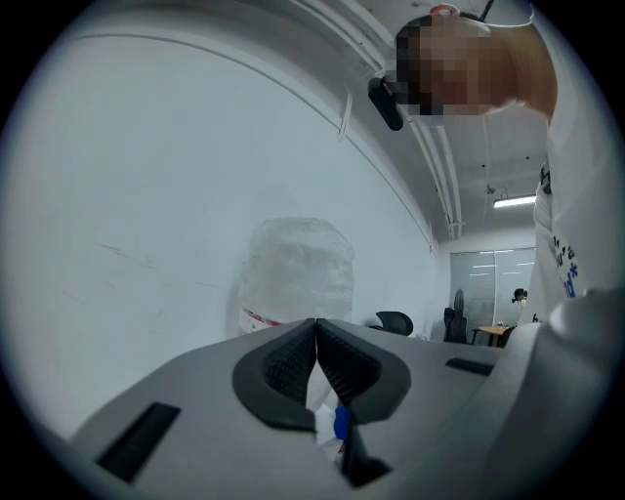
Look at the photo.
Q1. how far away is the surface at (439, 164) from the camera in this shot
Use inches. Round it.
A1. 49 in.

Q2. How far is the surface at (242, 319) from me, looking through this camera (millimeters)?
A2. 243 mm.

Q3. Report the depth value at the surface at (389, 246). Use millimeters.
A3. 1002 mm.

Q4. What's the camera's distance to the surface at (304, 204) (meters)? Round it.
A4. 0.55 m.

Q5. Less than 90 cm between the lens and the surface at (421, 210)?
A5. No.

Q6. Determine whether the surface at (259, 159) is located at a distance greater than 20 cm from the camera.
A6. Yes.

